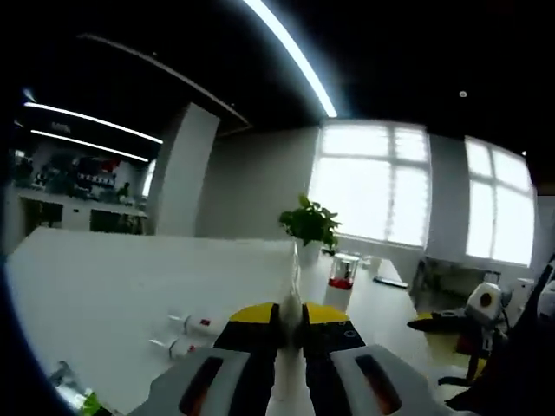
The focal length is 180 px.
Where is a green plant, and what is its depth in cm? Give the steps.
Position in the image: (310, 223)
Edges: (289, 211), (336, 238)
Apparent size = sqrt((336 - 289)^2 + (238 - 211)^2) = 54 px
True size: about 32.0 cm
Depth = focal length * true size / apparent size = 180 * 32.0 / 54 = 106.7 cm
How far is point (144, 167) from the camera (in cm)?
432.3
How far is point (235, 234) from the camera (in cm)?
324.4
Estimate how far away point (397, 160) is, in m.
2.12
